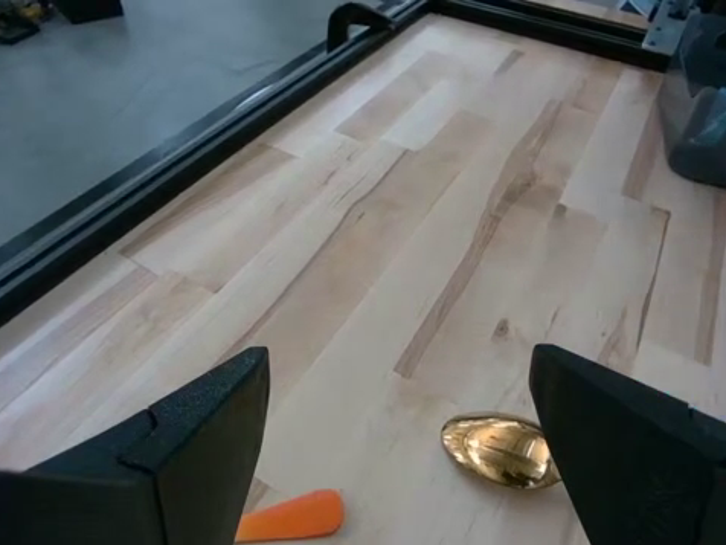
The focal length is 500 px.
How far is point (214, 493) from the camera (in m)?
0.077
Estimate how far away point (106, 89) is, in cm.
233.9
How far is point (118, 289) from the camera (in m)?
0.344
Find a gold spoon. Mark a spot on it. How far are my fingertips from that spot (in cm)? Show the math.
Where the fingertips would meet: at (402, 366), depth ≈ 11.0 cm
Gold spoon: at (497, 452), depth ≈ 26.7 cm
Ahead = object depth - fingertip depth = 26.7 - 11.0 = 15.7 cm
Right of the fingertips ≈ 6.7 cm
Down from the fingertips ≈ 7.4 cm
Straight-line distance = √(ahead² + right² + down²) = √(15.7² + 6.7² + 7.4²) = 18.6 cm
